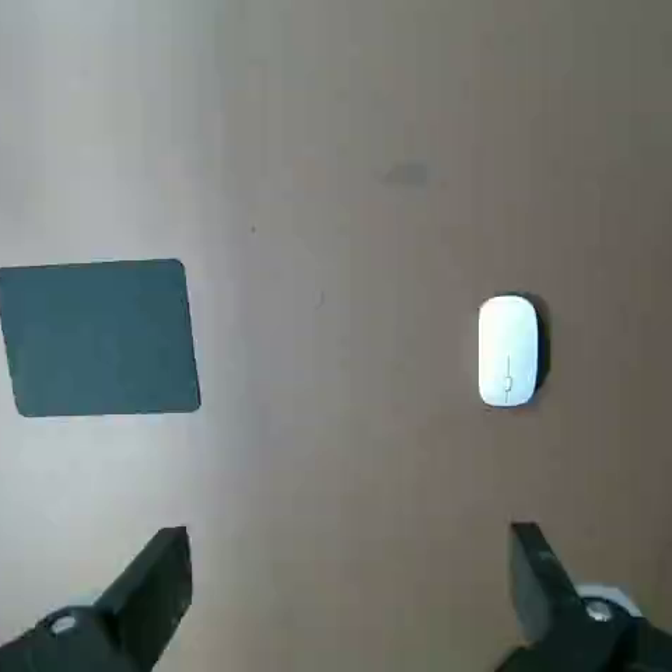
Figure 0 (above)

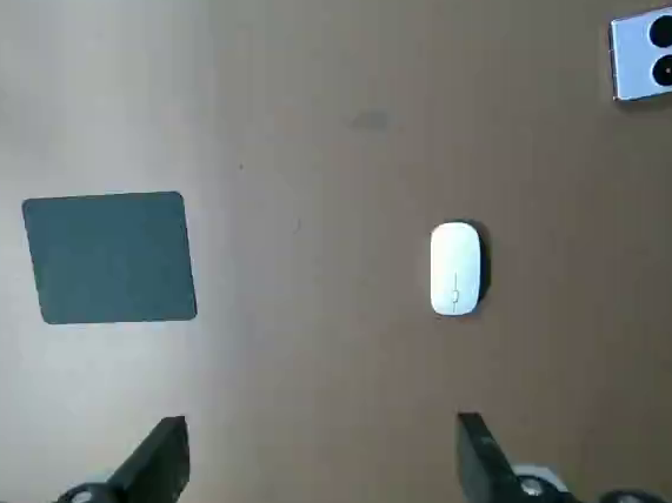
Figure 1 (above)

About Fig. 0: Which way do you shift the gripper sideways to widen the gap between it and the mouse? Left.
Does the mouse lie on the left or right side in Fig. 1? Right.
